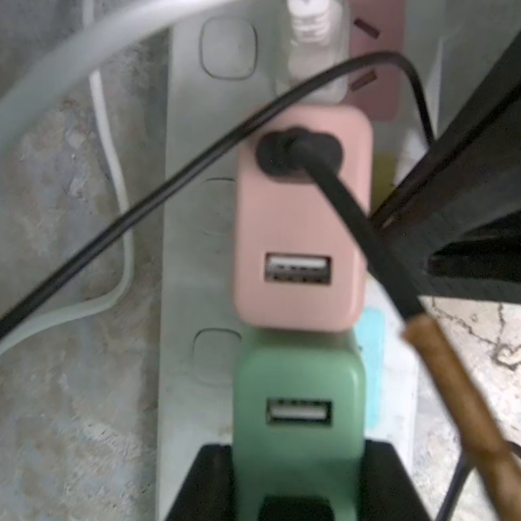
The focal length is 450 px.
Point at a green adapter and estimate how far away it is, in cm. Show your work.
Position in the image: (300, 374)
Edge pixels: (232, 442), (363, 444)
Span in pixels = √((363 - 232)² + (444 - 442)²) = 131 px
Actual span ≈ 2.3 cm
Distance from the camera = focal length · actual span / span in pixels = 450 · 2.3 / 131 = 7.9 cm
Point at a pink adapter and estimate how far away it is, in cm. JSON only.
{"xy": [300, 262], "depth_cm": 8.5}
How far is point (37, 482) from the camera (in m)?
0.171
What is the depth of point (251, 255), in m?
0.085
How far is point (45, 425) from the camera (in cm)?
16.9
